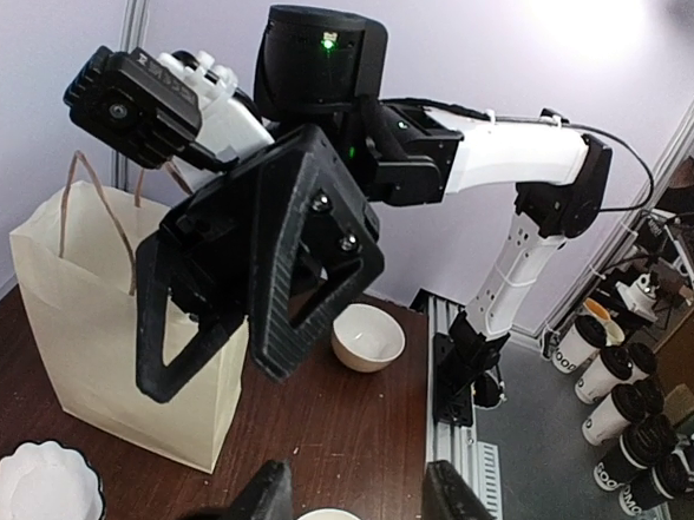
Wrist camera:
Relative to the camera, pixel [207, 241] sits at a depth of 18.2 cm.
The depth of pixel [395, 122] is 27.1 cm.
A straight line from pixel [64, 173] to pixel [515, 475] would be 93.2 cm long.
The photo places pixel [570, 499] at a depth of 50.1 cm.
